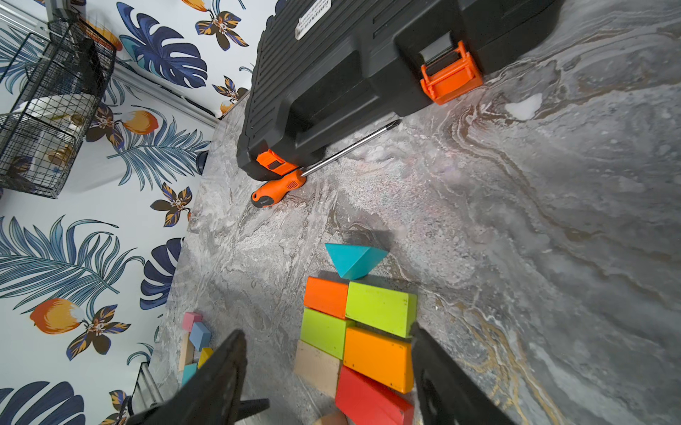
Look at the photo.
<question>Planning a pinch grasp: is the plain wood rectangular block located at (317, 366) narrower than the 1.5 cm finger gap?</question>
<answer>no</answer>
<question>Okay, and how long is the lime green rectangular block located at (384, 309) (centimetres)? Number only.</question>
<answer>6.1</answer>
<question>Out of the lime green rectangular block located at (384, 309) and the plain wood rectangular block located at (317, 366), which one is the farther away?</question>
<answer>plain wood rectangular block</answer>
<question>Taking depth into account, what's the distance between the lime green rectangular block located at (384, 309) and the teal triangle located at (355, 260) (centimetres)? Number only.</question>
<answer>4.3</answer>
